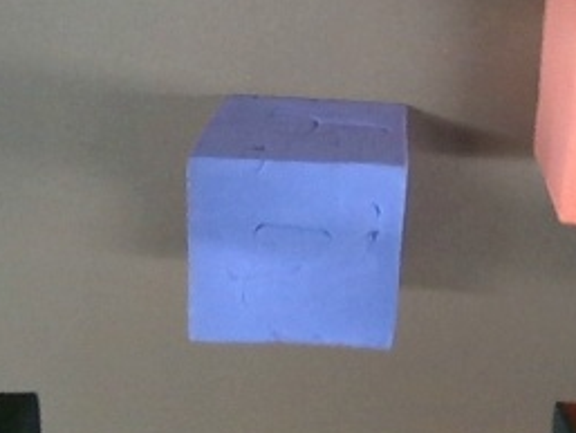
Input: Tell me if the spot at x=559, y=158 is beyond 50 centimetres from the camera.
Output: nope
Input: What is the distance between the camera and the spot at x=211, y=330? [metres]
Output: The camera is 0.266 metres from the spot at x=211, y=330.
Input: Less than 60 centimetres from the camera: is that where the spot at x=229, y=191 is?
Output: yep
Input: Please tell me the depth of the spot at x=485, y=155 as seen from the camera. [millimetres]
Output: Depth: 295 millimetres.
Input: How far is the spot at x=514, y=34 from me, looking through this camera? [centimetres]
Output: It's 27.7 centimetres away.
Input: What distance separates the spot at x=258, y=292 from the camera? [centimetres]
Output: Somewhere near 25.9 centimetres.
